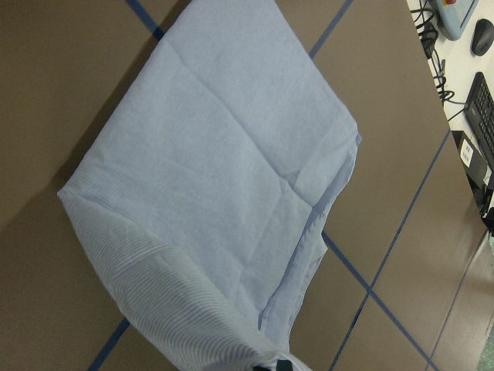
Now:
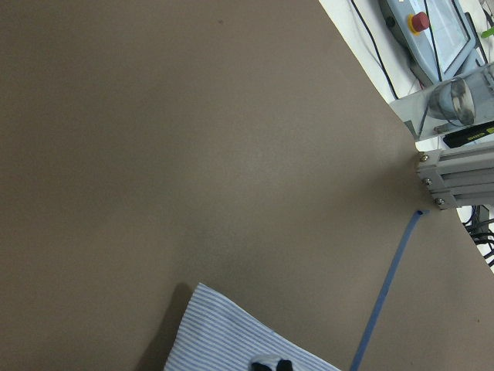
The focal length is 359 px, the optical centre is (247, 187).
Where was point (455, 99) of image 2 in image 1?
out of view
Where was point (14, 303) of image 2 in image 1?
out of view
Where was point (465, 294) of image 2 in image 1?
[398, 54]
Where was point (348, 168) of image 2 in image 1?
out of view
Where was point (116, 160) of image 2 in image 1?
out of view
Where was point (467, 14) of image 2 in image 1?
out of view
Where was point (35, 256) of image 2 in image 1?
out of view
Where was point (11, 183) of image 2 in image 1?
out of view
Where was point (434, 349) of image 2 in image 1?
[368, 76]
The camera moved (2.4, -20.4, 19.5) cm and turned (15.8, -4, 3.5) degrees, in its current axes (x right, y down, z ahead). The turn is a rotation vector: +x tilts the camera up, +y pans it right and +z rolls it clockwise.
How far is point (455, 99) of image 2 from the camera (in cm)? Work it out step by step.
In image 1: out of view, so can't triangulate
Estimated depth: about 46.0 cm
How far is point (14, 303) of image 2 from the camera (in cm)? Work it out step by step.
In image 1: out of view, so can't triangulate
Estimated depth: about 17.7 cm
